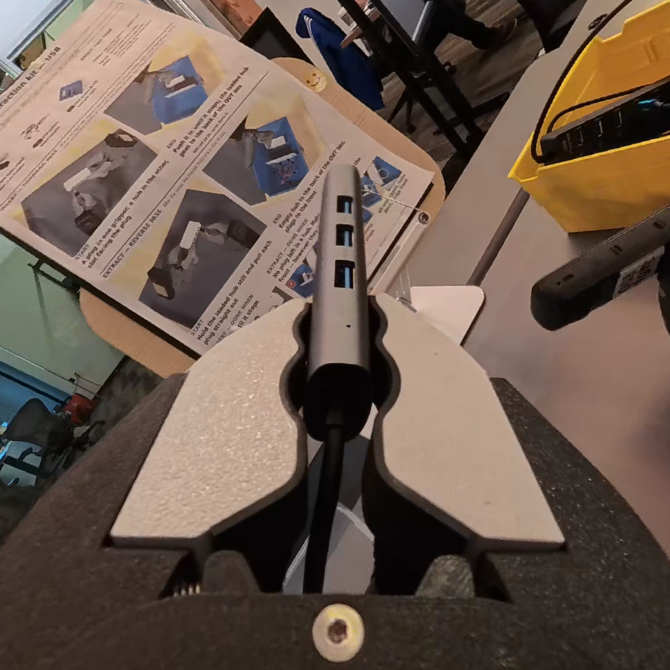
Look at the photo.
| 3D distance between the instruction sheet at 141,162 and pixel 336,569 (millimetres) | 440 |
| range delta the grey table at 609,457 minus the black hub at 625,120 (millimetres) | -88 |
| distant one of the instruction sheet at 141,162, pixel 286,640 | instruction sheet at 141,162 |
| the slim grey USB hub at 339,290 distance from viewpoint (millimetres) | 112 |
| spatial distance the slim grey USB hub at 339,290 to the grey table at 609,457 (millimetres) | 303 |
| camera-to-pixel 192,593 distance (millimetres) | 63 |
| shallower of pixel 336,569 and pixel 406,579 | pixel 406,579 |
